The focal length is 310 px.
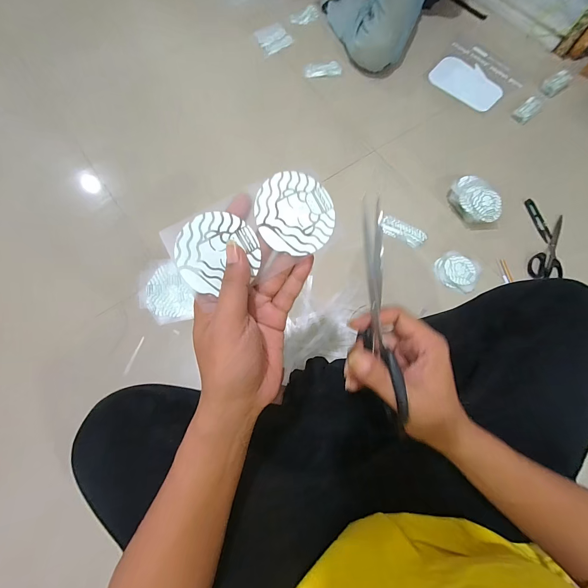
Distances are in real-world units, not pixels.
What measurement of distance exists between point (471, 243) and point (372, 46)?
56.8 centimetres

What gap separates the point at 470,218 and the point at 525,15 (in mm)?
749

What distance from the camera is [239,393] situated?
239 mm

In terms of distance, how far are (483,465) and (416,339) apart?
131 millimetres

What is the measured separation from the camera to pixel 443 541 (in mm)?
339

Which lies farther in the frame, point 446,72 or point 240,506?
point 446,72

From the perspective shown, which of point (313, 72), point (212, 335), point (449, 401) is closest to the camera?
point (212, 335)

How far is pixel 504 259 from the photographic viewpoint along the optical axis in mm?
707

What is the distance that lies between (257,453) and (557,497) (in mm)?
349

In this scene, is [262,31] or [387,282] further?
[262,31]

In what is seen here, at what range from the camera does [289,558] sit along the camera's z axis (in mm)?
402

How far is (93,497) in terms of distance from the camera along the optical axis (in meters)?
0.345

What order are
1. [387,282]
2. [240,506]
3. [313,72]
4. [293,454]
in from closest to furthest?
[240,506] → [293,454] → [387,282] → [313,72]

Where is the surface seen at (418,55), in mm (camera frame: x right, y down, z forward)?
(362, -697, 895)

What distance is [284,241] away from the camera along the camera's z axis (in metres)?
0.255

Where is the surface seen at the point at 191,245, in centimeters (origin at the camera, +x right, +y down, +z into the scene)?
(-8.2, -3.9, 24.4)

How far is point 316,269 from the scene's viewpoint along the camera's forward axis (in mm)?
667

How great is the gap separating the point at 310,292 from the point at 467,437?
41.1 cm

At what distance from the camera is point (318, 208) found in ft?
0.851

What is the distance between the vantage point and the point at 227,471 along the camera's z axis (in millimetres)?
267

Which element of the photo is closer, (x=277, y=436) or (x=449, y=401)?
(x=449, y=401)

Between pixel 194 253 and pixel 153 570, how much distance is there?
26.7 cm

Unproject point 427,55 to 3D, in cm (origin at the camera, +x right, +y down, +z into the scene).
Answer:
(39.3, -70.1, 90.3)
